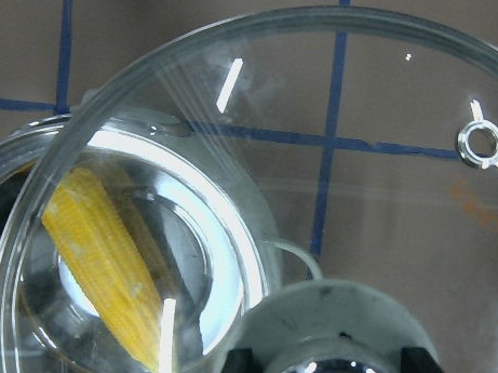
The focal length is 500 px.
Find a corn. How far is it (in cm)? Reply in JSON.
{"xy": [91, 239], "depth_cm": 32.6}
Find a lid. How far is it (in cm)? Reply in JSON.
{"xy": [406, 152], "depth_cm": 44.9}
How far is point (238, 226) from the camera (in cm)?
33.1
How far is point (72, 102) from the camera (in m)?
0.449
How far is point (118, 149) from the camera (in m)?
0.304
